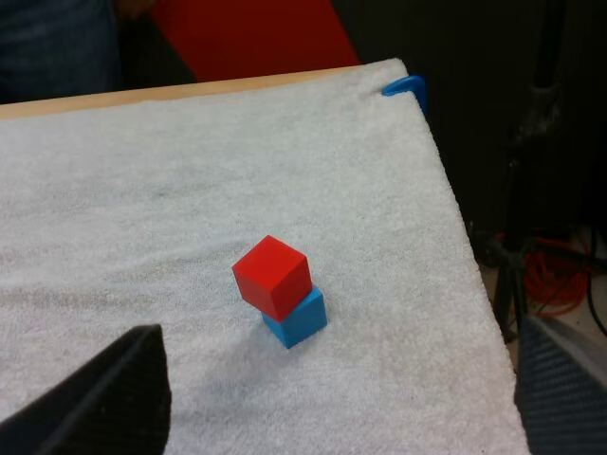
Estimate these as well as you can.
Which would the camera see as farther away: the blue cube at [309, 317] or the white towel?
white towel
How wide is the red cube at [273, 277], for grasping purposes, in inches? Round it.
2
